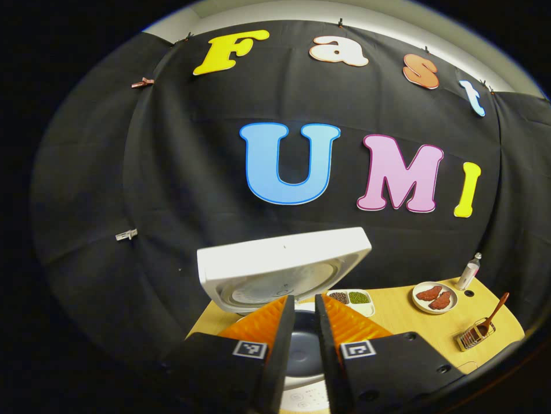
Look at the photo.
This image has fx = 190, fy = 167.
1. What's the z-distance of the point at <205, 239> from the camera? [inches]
26.0
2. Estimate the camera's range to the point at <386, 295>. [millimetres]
505
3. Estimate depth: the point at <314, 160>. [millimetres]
561
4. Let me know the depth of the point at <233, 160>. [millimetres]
583
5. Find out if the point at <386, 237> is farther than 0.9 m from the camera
nope
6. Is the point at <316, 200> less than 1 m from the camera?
yep
